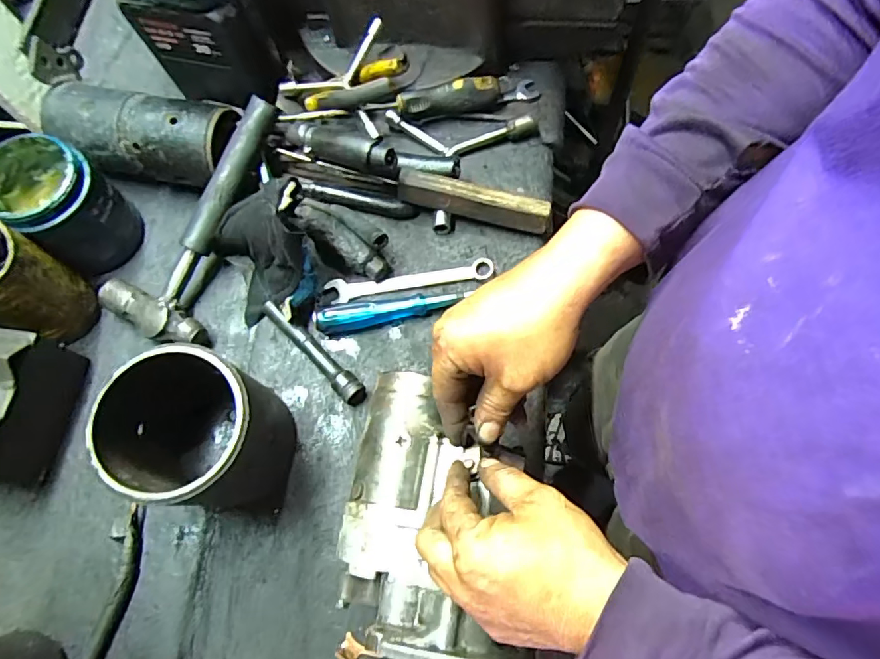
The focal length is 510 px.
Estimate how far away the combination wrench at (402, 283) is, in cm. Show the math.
Edges: (330, 292), (496, 268)
Real size parallel to the image plane ≈ 16.7 cm
Size in pixels = √((496 − 330)² + (292 − 268)²) = 168 px
Depth = focal length × real size / size in pixels = 510 × 16.7 / 168 = 50.7 cm
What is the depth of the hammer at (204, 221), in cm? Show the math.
Edges: (253, 97), (179, 341)
Real size parallel to the image plane ≈ 24.1 cm
Size in pixels = √((253 − 179)² + (341 − 97)²) = 255 px
Depth = focal length × real size / size in pixels = 510 × 24.1 / 255 = 48.2 cm
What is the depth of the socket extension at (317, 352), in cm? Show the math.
Edges: (264, 304), (363, 403)
Real size parallel to the image plane ≈ 13.3 cm
Size in pixels = √((363 − 264)² + (403 − 304)²) = 140 px
Depth = focal length × real size / size in pixels = 510 × 13.3 / 140 = 48.5 cm
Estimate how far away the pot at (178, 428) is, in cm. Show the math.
Edges: (85, 430), (297, 430)
Real size parallel to the image plane ≈ 17.0 cm
Size in pixels = 297 − 85 = 212 px
Depth = focal length × real size / size in pixels = 510 × 17.0 / 212 = 40.9 cm
